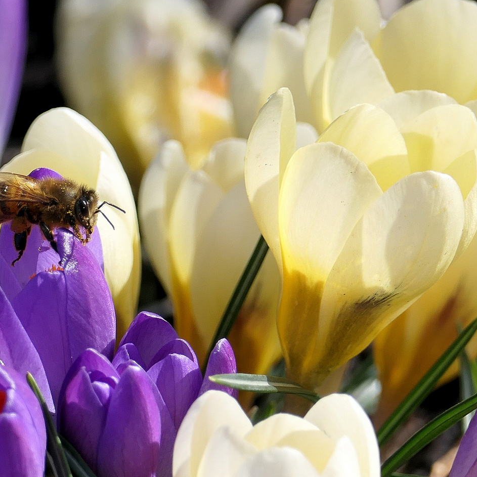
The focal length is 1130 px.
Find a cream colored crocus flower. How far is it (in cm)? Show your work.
Location: (359, 220)
Edges: (288, 372), (419, 111)
Size in the image = √((419 - 288)² + (372 - 111)²) = 292 px
Real size ≈ 2.8 cm
Distance from the camera = focal length × real size / size in the image = 1130 × 2.8 / 292 = 10.8 cm
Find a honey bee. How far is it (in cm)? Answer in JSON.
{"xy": [34, 207], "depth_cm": 12.2}
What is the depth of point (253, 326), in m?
0.128
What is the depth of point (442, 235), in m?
0.103
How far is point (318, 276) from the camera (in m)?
0.110
